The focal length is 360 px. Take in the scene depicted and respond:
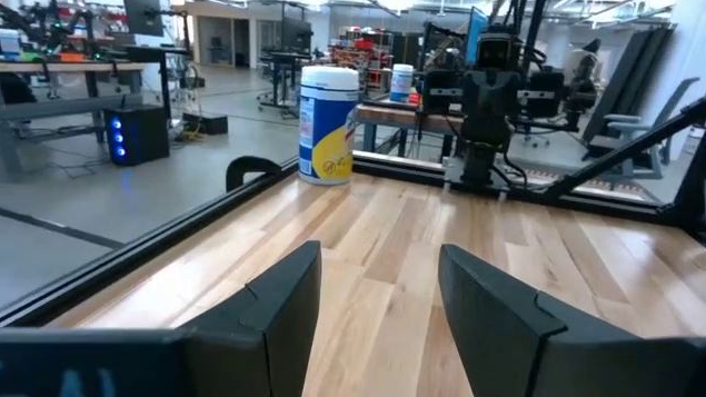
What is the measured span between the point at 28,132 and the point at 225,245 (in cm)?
419.5

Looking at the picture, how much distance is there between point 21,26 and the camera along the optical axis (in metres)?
2.676

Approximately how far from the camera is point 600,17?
3.931 meters

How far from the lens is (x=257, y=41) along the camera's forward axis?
539.7 centimetres

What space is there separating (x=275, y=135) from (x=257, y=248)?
4.577 metres

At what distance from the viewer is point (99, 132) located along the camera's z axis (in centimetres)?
369.9

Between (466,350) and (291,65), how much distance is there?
536.3 centimetres

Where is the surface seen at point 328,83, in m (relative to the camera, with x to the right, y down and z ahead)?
(-0.043, -0.202, 0.638)

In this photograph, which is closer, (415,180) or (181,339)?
(181,339)

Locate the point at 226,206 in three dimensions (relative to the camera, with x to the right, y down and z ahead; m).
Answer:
(-0.194, 0.012, 0.552)

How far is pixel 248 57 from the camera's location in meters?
5.507

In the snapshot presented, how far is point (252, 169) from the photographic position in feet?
2.237

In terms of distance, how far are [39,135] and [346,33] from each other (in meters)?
3.499

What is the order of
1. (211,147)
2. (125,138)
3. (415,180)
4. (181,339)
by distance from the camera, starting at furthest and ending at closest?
(211,147)
(125,138)
(415,180)
(181,339)

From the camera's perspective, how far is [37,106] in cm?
286.2

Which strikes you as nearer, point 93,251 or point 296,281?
point 296,281

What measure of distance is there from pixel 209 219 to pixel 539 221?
0.530m

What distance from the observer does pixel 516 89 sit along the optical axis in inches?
19.61

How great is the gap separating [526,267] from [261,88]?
558.9 centimetres

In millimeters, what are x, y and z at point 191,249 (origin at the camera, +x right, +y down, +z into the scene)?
(-202, 64, 449)

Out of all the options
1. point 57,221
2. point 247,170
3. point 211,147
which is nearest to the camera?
point 247,170

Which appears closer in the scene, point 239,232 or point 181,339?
point 181,339

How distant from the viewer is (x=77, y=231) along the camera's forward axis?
2.299 meters
